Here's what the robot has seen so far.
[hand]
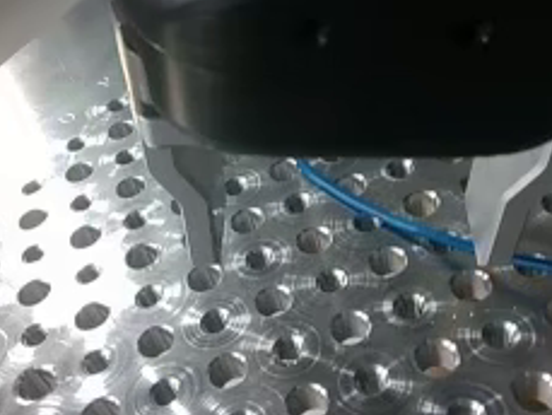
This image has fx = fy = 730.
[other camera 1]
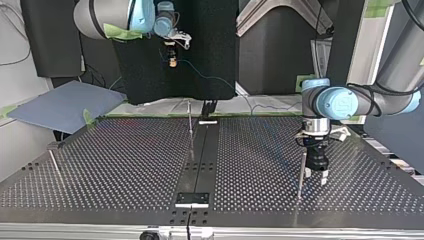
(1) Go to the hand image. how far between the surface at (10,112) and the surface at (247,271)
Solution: 0.120 m
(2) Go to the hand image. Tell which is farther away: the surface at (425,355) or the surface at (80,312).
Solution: the surface at (80,312)
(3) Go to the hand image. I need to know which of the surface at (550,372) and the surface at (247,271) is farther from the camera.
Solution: the surface at (247,271)
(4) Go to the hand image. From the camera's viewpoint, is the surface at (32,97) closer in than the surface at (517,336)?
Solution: no
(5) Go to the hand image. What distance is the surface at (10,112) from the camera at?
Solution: 0.251 m
